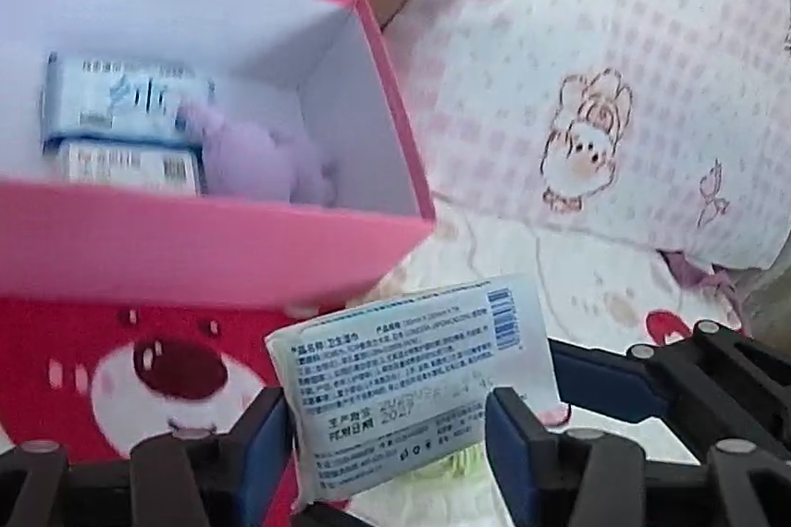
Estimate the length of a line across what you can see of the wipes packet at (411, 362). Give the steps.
True size: about 3.9 cm
Edge pixels: (397, 297), (433, 462)
Size in pixels = sqrt((433 - 397)^2 + (462 - 297)^2) = 169 px
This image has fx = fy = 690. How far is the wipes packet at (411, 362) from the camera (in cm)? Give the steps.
Depth = focal length * true size / size in pixels = 690 * 3.9 / 169 = 15.9 cm
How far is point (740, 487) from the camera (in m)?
0.08
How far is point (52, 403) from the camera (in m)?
0.32
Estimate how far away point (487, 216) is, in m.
0.59
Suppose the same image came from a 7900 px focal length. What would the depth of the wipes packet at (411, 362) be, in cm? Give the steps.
Depth = focal length * true size / size in pixels = 7900 * 3.9 / 169 = 182.3 cm
